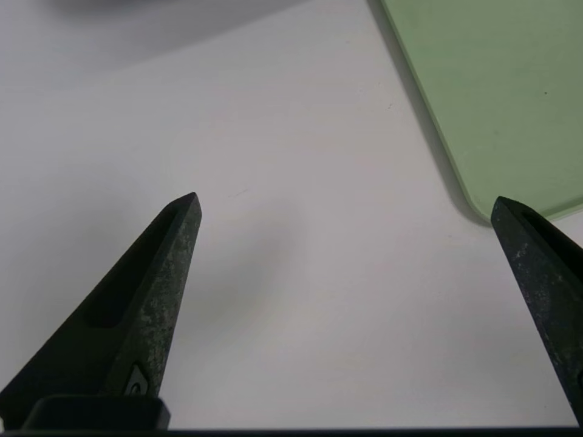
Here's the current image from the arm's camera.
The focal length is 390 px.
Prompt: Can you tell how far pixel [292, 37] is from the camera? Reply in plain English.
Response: 0.307 metres.

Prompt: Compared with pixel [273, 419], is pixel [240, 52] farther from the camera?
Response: yes

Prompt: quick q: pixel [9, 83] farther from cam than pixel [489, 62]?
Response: yes

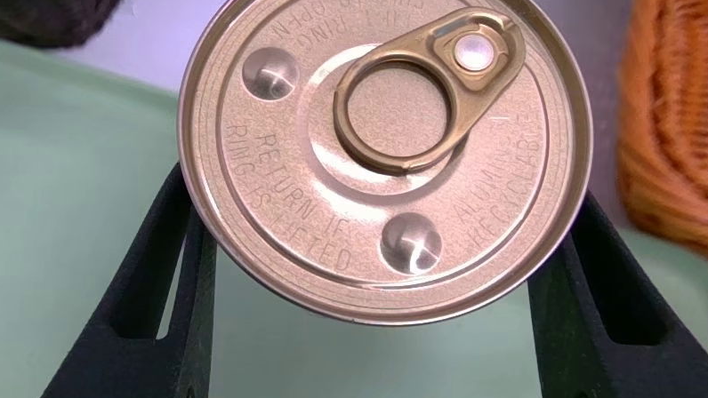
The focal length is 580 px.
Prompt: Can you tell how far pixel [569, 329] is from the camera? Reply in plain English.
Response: 0.096 metres.

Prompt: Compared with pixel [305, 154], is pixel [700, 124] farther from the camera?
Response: yes

